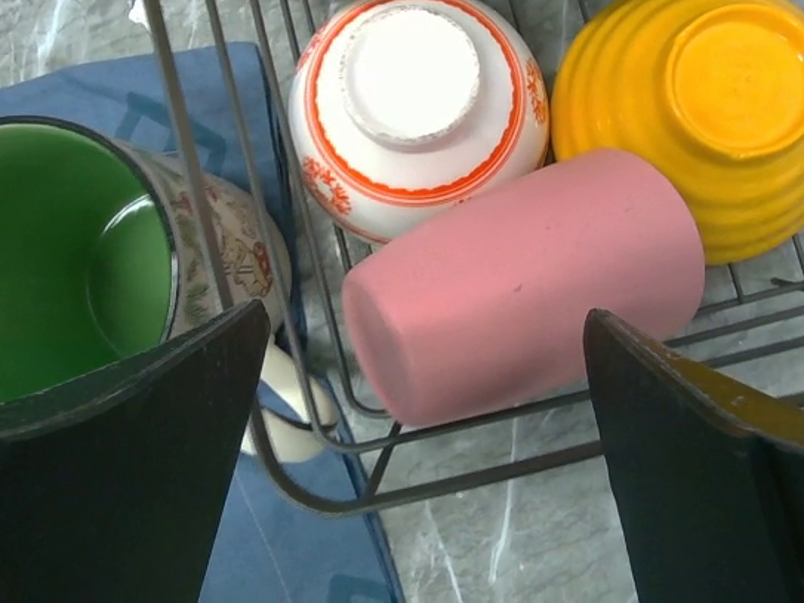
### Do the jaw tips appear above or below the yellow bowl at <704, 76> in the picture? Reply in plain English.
The jaw tips appear below the yellow bowl at <704, 76> in the picture.

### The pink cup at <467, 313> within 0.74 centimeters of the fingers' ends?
No.

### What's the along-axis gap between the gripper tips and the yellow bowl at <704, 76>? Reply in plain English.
The approach-axis offset between the TCP and the yellow bowl at <704, 76> is 10.0 centimeters.

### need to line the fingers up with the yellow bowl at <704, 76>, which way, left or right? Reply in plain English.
Compared with the jaws, the yellow bowl at <704, 76> is off to the right.

